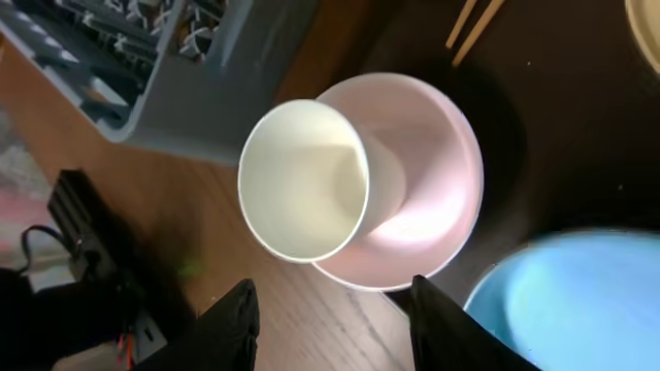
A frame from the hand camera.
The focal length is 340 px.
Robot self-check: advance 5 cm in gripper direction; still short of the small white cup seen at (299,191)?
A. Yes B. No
A
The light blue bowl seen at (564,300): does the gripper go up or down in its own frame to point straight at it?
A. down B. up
A
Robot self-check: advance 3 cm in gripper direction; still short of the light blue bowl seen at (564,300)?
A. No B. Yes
B
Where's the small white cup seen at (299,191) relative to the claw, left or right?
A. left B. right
A
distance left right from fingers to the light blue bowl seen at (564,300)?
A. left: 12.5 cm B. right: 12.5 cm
B
